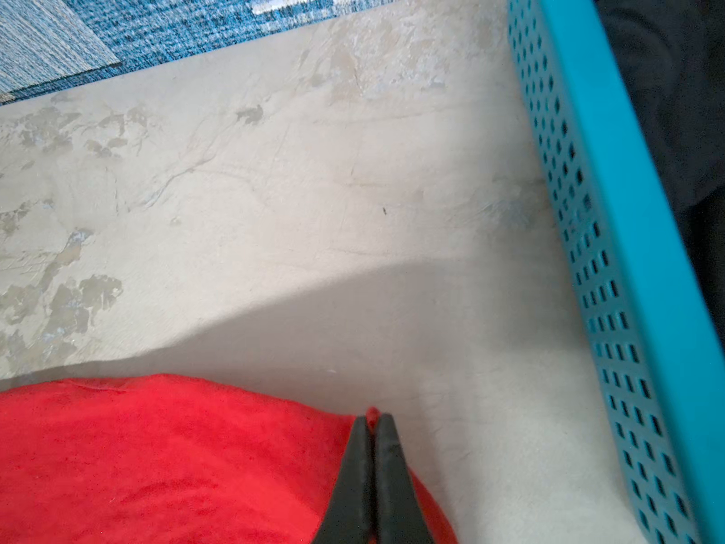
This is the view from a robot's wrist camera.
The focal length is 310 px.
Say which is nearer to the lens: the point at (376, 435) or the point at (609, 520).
the point at (376, 435)
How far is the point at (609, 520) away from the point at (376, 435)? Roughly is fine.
~140 mm
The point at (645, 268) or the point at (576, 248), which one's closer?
the point at (645, 268)
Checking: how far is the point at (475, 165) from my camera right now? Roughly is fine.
~190 mm
